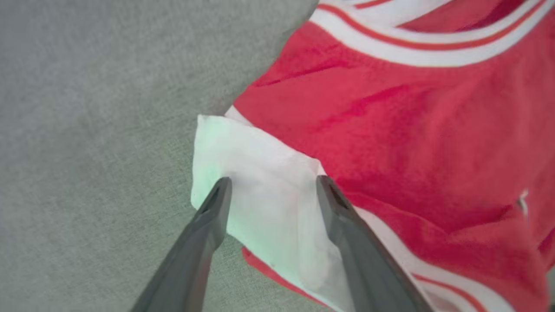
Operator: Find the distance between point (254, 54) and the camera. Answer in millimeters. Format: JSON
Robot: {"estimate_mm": 123}
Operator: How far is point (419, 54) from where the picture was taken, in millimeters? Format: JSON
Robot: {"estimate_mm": 113}
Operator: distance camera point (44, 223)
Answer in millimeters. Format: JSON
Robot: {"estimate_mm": 135}
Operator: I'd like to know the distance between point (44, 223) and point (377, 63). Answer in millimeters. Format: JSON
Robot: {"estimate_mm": 236}
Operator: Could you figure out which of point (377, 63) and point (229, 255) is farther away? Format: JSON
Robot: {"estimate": "point (229, 255)"}
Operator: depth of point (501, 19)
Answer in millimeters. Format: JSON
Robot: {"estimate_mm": 104}
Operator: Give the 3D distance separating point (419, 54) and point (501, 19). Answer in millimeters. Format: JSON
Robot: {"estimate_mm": 46}
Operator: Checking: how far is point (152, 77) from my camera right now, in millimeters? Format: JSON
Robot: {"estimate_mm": 124}
